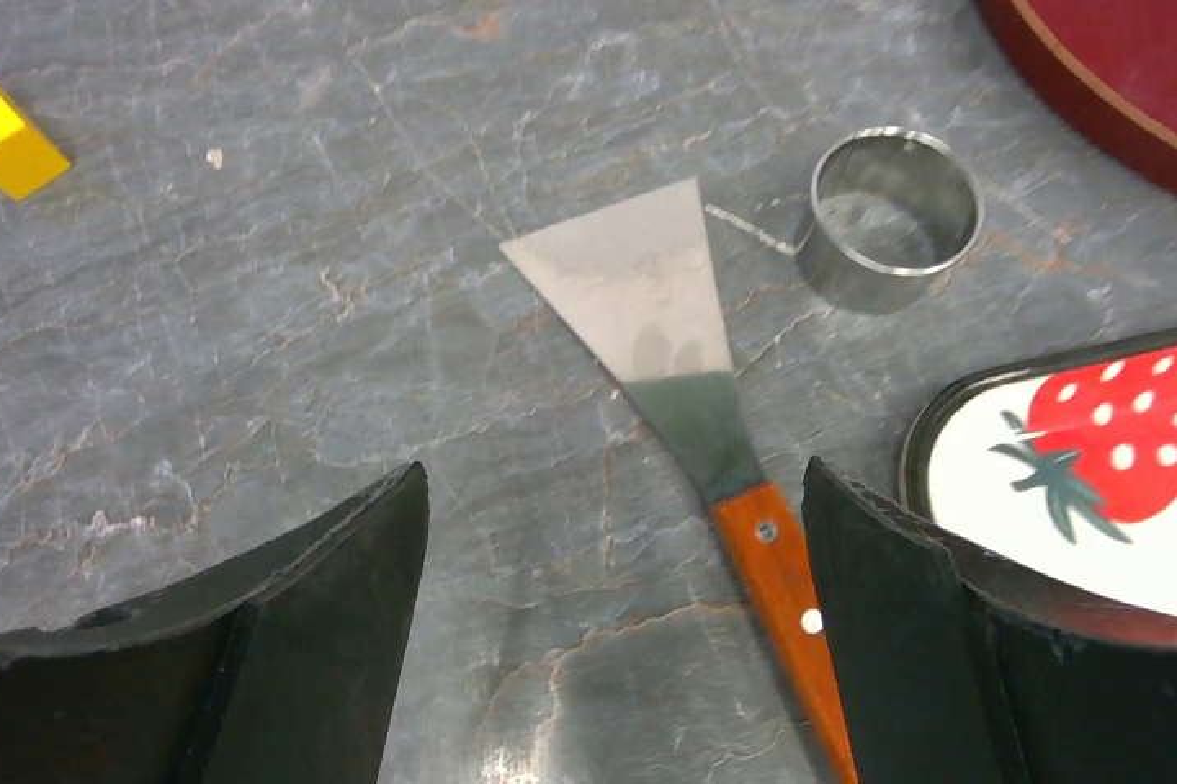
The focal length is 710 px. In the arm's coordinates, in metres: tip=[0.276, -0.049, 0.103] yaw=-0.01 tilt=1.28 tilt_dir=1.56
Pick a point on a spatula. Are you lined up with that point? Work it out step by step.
Spatula: at (618, 262)
Spot straight below the gripper: (621, 558)
Offset right in the image ≈ -0.001 m
Offset up in the image ≈ 0.111 m
Image right, in the arm's axes = (cos(yaw), sin(yaw)) = (cos(-0.01), sin(-0.01)) = (1.000, -0.010)
Image up, in the arm's axes = (-sin(yaw), cos(yaw)) = (0.010, 1.000)
Move = offset right × image right + offset up × image up = -0.001 × (1.000, -0.010) + 0.111 × (0.010, 1.000) = (0.000, 0.111) m
Target = tip + move = (0.276, -0.049) + (0.000, 0.111) = (0.276, 0.062) m
Length of the move = √(0.000² + 0.111²) = 0.111 m
Lined up (within 0.02 m)? 0.111 ≥ 0.02, so no
